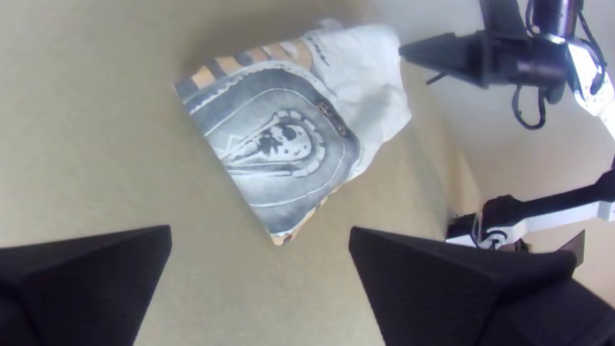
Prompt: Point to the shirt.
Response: x=280, y=134

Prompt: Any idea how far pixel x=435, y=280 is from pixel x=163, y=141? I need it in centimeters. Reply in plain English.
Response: Pixel x=435, y=280 and pixel x=163, y=141 sit about 23 cm from each other.

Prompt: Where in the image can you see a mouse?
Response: I'd need a view that shows the mouse, and this one doesn't.

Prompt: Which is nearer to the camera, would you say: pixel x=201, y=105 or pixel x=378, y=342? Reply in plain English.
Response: Looking at pixel x=201, y=105 and pixel x=378, y=342, what sits nearer the lens is pixel x=201, y=105.

